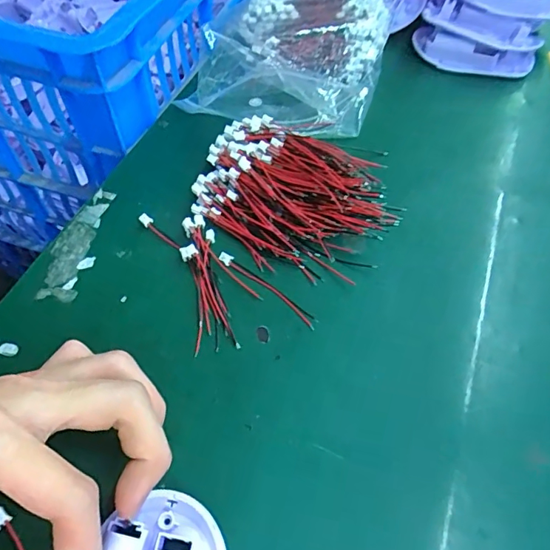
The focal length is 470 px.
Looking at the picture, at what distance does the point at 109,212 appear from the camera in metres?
0.306

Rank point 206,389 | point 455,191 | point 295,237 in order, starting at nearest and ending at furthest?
point 206,389 → point 295,237 → point 455,191

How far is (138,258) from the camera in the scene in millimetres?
287

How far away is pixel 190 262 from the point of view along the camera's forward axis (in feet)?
0.913

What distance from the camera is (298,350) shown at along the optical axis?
24.9 centimetres

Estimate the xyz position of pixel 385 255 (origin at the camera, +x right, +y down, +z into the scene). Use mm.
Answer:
(66, -12, 281)

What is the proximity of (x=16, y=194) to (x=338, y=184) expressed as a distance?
1.171ft

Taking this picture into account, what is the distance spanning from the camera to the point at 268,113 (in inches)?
12.71

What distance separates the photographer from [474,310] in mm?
259

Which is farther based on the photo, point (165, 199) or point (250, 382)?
point (165, 199)

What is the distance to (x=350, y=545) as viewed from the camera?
19.8 centimetres

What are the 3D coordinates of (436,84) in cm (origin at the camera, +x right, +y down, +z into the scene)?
(12.6, -14.9, 37.0)

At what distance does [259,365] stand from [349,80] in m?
0.236

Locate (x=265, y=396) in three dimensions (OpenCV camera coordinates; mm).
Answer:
(-5, 60, 235)

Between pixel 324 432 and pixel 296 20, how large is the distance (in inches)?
12.20

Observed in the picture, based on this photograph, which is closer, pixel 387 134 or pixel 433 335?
pixel 433 335

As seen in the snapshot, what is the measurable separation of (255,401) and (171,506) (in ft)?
0.194

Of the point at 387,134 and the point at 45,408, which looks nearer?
the point at 45,408

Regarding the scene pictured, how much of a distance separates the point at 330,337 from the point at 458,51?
0.881 ft

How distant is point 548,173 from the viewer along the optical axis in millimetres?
313

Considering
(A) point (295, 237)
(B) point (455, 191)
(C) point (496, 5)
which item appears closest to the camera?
(A) point (295, 237)

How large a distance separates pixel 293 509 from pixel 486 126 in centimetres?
28.7

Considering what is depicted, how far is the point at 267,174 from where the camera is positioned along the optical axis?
0.299 metres
